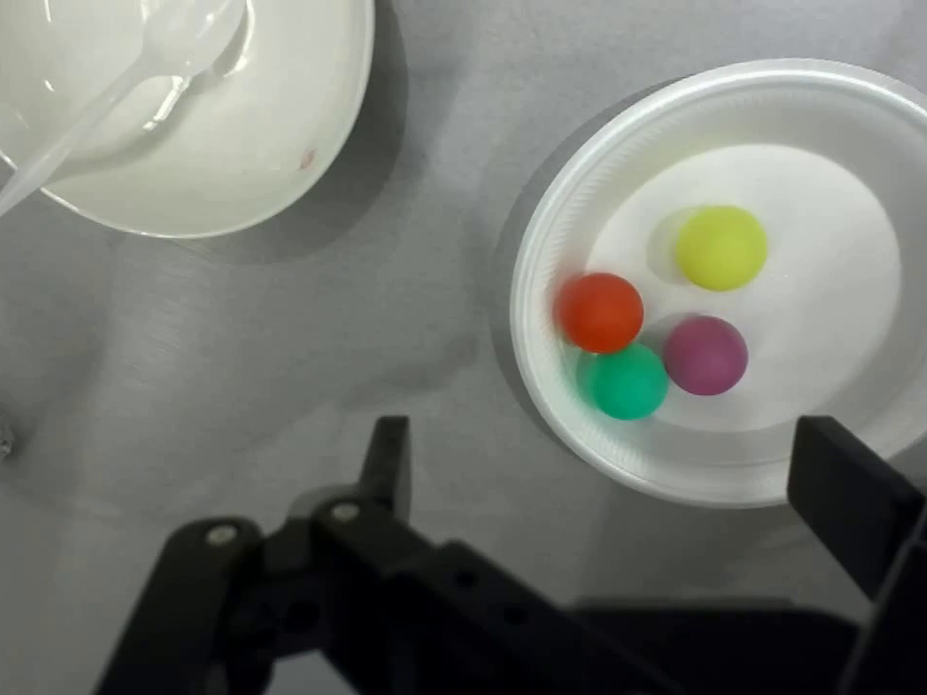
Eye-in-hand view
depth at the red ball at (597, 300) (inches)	12.9
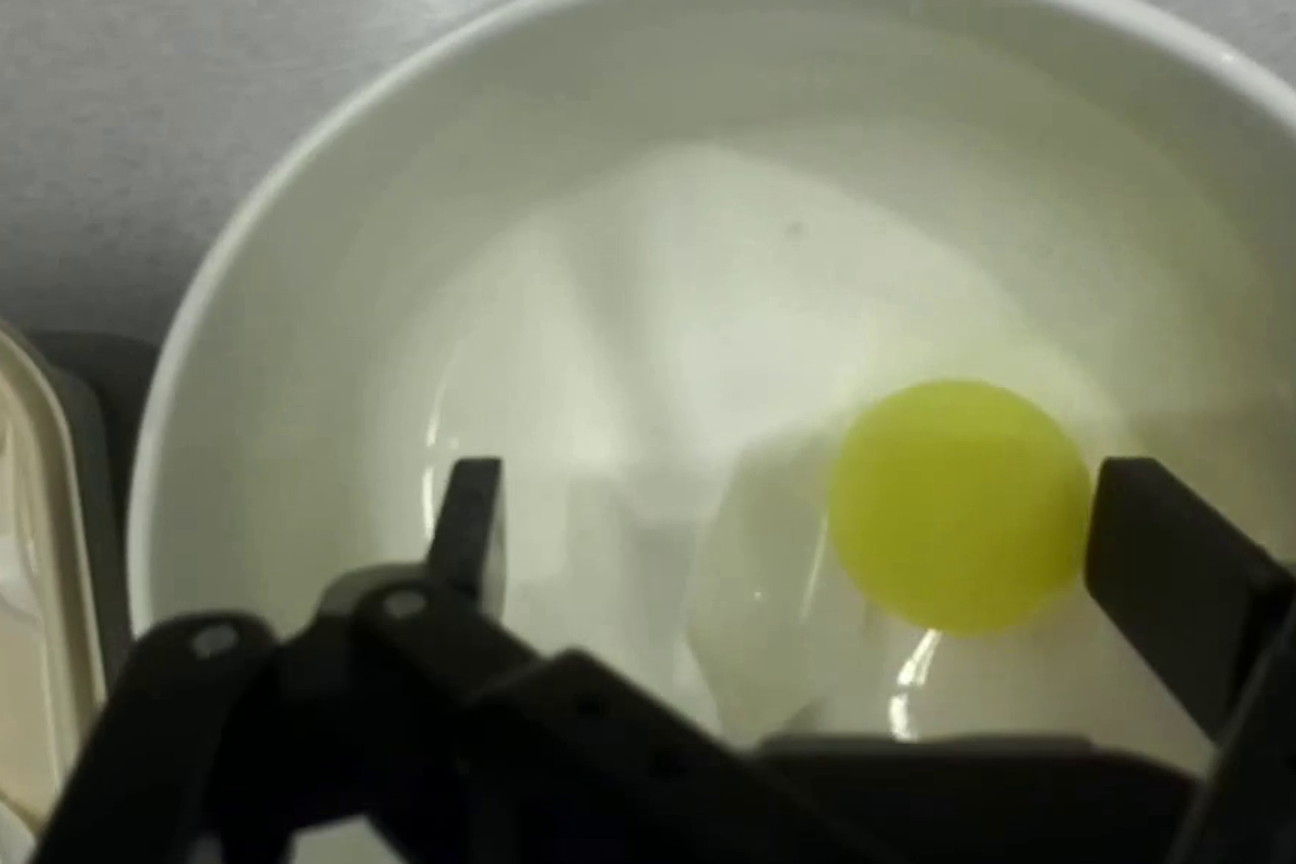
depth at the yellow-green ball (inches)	6.5
